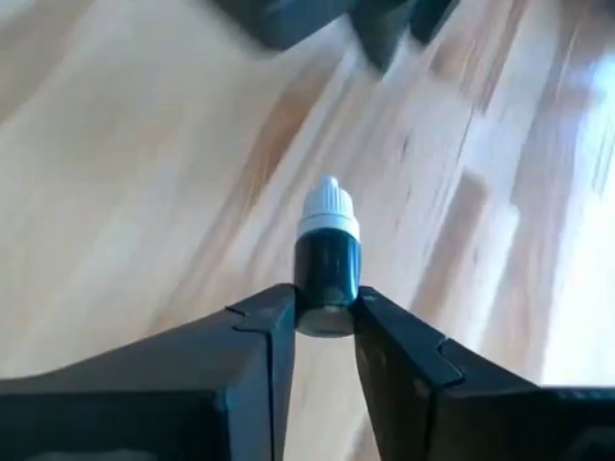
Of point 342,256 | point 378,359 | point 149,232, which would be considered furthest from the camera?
point 149,232

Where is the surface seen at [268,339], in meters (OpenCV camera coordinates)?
(-0.007, 0.019, 0.072)

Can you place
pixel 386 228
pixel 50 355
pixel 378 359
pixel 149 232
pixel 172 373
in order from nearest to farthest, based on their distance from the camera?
pixel 172 373, pixel 378 359, pixel 50 355, pixel 149 232, pixel 386 228

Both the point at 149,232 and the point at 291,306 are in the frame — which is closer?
the point at 291,306

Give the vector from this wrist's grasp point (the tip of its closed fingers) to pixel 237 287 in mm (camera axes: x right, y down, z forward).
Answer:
(-33, 4, 55)

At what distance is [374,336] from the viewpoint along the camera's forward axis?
0.274 ft

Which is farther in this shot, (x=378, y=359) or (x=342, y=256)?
(x=342, y=256)

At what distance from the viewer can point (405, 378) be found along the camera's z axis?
69mm

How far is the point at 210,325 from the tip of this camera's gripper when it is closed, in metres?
0.042

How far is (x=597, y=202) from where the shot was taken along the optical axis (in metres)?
0.267

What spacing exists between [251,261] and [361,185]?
66mm

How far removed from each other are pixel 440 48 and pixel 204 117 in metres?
0.147

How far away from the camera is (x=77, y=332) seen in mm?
139

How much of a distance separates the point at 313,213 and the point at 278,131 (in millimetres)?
86

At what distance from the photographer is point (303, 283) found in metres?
0.100

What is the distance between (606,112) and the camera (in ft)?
0.952

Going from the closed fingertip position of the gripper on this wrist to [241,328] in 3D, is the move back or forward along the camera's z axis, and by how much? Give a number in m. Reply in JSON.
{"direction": "back", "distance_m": 0.036}

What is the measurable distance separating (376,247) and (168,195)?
0.313 ft

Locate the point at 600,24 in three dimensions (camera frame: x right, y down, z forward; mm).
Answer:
(212, -149, 308)

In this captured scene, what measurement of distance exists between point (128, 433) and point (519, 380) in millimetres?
54

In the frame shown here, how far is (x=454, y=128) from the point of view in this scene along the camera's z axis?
0.757ft

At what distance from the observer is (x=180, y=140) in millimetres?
167

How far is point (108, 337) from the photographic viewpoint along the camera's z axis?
0.468 ft

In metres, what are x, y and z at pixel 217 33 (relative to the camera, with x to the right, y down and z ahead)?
(-0.041, -0.088, 0.184)

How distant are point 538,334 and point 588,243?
73mm

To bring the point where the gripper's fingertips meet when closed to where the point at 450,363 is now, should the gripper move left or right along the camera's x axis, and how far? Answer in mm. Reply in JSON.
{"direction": "right", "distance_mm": 17}
